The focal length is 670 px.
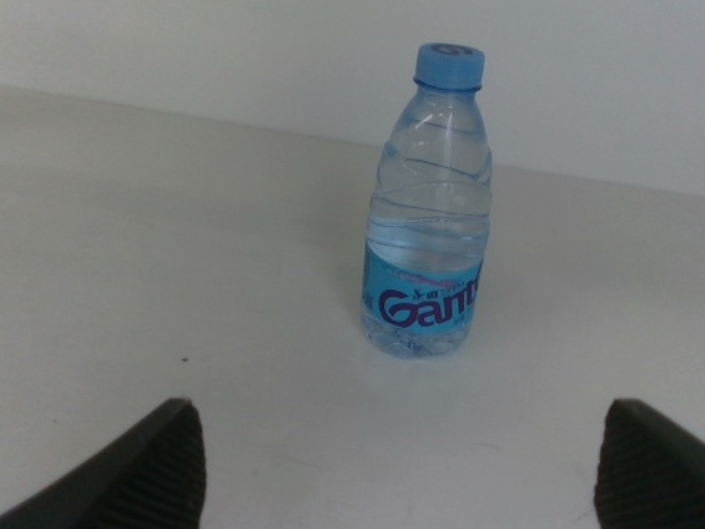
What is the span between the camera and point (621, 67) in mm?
563

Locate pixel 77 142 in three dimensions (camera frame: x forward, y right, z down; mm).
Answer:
(600, -244, -108)

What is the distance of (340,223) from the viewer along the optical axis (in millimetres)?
502

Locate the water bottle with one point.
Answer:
(432, 206)

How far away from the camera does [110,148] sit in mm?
595

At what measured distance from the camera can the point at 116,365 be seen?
348mm

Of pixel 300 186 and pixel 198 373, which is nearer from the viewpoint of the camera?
pixel 198 373

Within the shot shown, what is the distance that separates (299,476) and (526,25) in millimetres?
434

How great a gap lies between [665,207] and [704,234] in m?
0.048

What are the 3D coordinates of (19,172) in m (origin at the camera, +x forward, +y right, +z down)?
(0.539, -0.265, -0.074)

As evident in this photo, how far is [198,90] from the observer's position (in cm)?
66.2

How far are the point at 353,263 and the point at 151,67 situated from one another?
34.5 cm

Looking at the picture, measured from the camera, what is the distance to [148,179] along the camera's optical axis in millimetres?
545

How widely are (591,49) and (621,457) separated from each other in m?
0.525

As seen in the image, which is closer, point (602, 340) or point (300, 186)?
point (602, 340)

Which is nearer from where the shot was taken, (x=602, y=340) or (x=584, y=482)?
(x=584, y=482)

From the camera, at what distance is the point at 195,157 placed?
1.944 ft

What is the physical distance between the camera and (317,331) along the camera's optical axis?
384 millimetres
